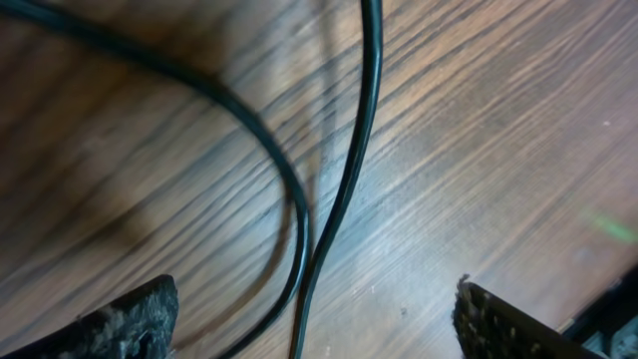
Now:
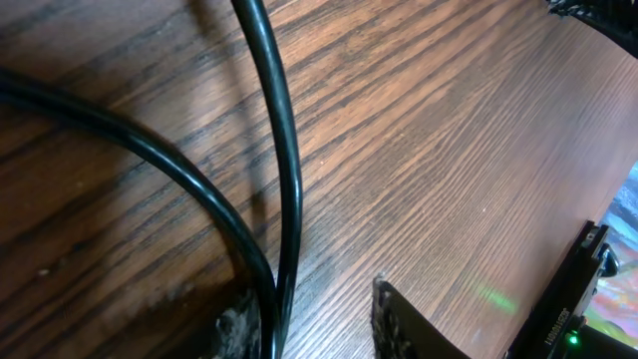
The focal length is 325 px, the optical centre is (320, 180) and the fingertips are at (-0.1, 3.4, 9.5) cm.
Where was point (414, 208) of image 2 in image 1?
[523, 115]
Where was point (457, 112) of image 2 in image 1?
[585, 15]
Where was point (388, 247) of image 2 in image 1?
[494, 150]
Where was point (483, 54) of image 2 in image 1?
out of view
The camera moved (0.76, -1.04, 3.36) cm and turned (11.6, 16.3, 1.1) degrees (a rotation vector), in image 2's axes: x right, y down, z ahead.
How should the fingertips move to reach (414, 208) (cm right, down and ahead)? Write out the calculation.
Same point in image 1: (523, 115)
Lens distortion: small
Without the rotation = (523, 115) rotated by (-11.6, -16.3, -1.1) degrees = (408, 183)
Parallax in y = 183 - 208 = -25 px
Pixels from centre = 183 - 180 = 3 px
Depth = (focal length × move down - pixels from centre × move ahead) / parallax = (325 × (-1.04) - 3 × 3.36) / (-25) = (-338 - 10.08) / (-25) = -348.08 / (-25) = 13.9 cm
Right of the camera = (x - centre x) × depth / focal length = (414 - 320) × 13.9 / 325 = 4.0 cm
Down from the camera = (y - centre y) × depth / focal length = (208 - 180) × 13.9 / 325 = 1.2 cm
From the fingertips = (right, down, depth) - fingertips = (4.0, 1.2, 13.9) - (-0.1, 3.4, 9.5) = (4.1, -2.2, 4.4) cm
Between the fingers? no
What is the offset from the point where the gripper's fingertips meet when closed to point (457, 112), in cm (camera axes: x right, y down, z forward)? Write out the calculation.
Same point in image 1: (585, 15)
Lens distortion: small, but the shift is too small to rely on once the turn is undone
Estimated depth ≈ 13.7 cm
Right of the camera = (x - centre x) × depth / focal length = (457 - 320) × 13.7 / 325 = 5.8 cm
Down from the camera = (y - centre y) × depth / focal length = (112 - 180) × 13.7 / 325 = -2.9 cm
From the fingertips = (right, down, depth) - fingertips = (5.8, -2.9, 13.7) - (-0.1, 3.4, 9.5) = (5.9, -6.3, 4.2) cm
Between the fingers? no
